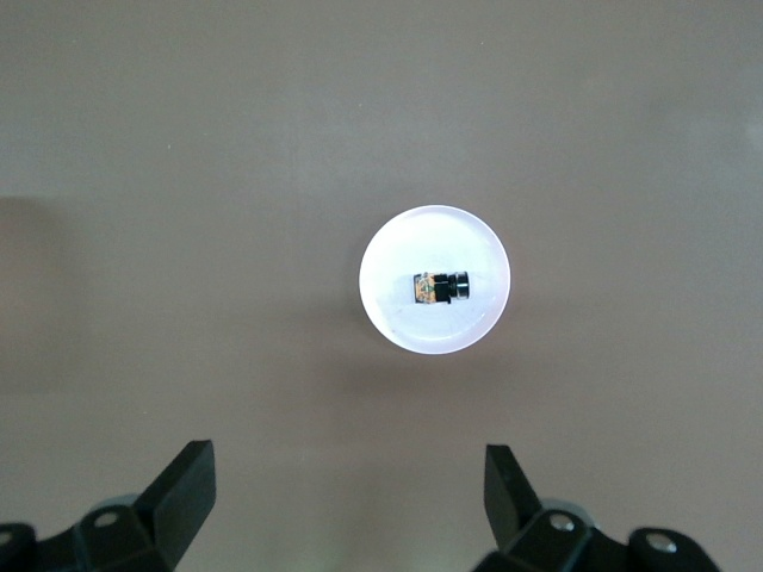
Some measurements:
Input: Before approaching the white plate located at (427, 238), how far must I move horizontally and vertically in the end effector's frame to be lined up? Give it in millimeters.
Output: 68 mm to the right and 73 mm up
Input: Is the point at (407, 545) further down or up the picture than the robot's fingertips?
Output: down
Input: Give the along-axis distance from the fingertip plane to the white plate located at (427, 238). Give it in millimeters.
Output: 417 mm
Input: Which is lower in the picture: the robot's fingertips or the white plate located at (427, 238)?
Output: the robot's fingertips
